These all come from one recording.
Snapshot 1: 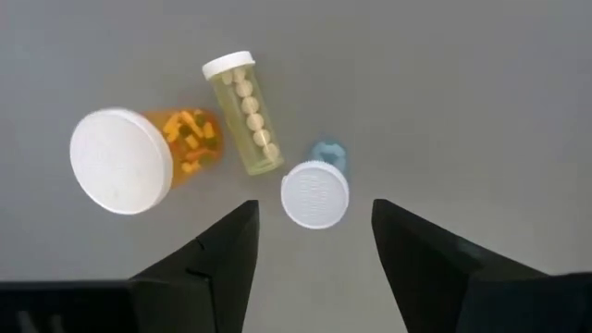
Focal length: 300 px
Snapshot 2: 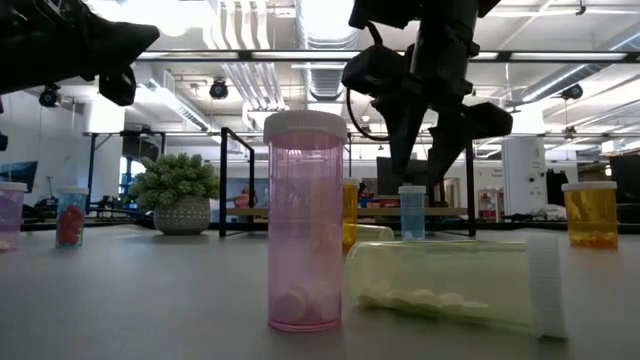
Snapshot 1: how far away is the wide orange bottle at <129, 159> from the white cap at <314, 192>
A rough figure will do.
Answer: 0.08 m
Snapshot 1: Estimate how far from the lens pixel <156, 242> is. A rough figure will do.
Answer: 0.21 m
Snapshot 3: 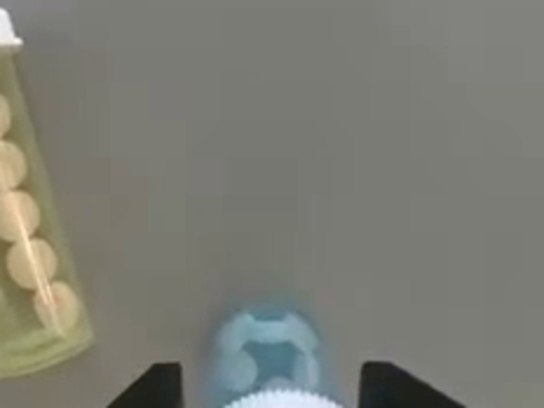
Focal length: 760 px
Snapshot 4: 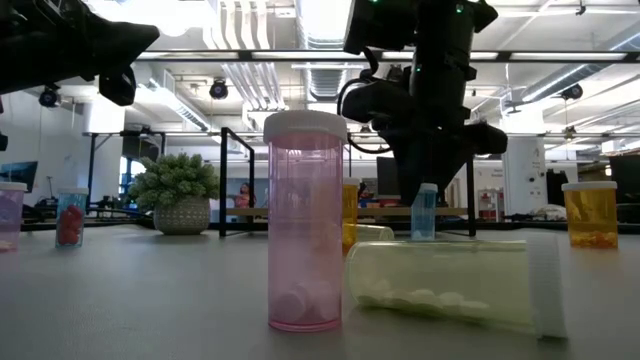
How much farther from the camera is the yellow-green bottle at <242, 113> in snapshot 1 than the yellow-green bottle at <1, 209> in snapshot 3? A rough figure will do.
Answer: 0.03 m
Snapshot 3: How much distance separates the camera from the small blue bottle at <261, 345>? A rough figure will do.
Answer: 0.14 m
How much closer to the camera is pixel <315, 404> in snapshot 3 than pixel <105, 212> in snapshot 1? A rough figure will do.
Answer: 0.13 m
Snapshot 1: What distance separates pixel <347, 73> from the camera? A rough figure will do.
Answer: 0.16 m
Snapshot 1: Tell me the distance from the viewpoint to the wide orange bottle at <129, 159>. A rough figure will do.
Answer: 0.12 m
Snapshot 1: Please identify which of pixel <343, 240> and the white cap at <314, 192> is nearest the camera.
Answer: The white cap at <314, 192>
